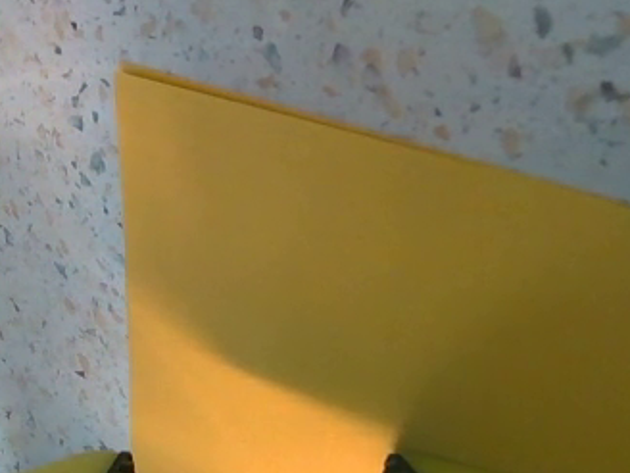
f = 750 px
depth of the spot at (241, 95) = 9.1 centimetres
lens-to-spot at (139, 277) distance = 11.6 centimetres
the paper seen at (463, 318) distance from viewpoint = 8.1 centimetres
